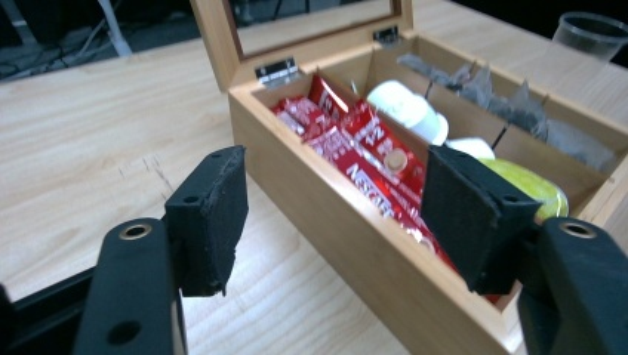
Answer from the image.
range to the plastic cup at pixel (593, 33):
0.360 m
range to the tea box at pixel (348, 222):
0.182 m
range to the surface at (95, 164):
0.275 m
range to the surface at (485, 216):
0.076 m
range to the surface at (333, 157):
0.201 m
